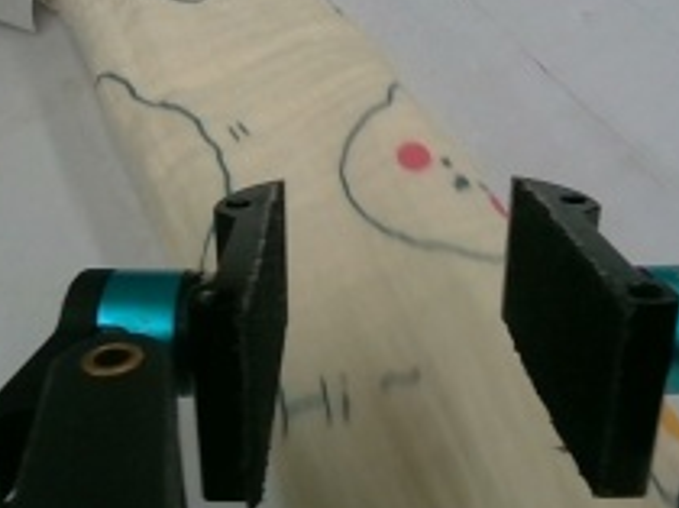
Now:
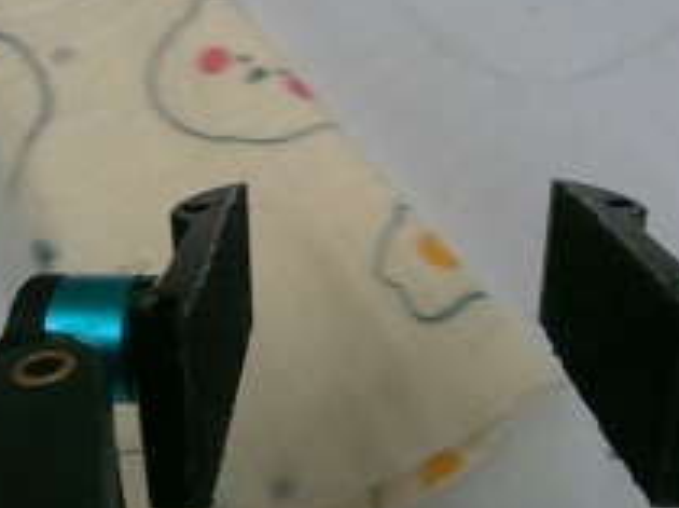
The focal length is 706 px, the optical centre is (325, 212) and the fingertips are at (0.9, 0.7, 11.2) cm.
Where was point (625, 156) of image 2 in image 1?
out of view
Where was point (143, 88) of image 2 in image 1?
[336, 180]
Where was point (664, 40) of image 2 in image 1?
out of view
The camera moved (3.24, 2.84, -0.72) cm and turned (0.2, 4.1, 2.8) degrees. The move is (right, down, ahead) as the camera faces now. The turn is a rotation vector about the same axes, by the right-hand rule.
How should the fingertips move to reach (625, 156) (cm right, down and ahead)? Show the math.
In image 1: out of view, so can't triangulate
Estimated depth ≈ 16.2 cm
Right of the camera = (x - centre x) * depth / focal length = (625 - 325) * 16.2 / 706 = 6.9 cm
Down from the camera = (y - centre y) * depth / focal length = (156 - 212) * 16.2 / 706 = -1.3 cm
Offset = (right, down, depth) - fingertips = (6.9, -1.3, 16.2) - (0.9, 0.7, 11.2) = (6.0, -2.0, 5.0) cm
If I closed now, would that point be between the fingertips? no
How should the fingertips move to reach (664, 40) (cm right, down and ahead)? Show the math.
In image 1: out of view, so can't triangulate
Estimated depth ≈ 17.9 cm
Right of the camera = (x - centre x) * depth / focal length = (664 - 325) * 17.9 / 706 = 8.6 cm
Down from the camera = (y - centre y) * depth / focal length = (40 - 212) * 17.9 / 706 = -4.4 cm
Offset = (right, down, depth) - fingertips = (8.6, -4.4, 17.9) - (0.9, 0.7, 11.2) = (7.7, -5.1, 6.7) cm
If I closed now, would that point be between the fingertips? no
